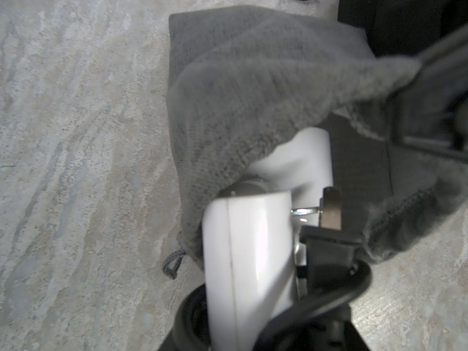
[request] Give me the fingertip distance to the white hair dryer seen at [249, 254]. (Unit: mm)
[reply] 41
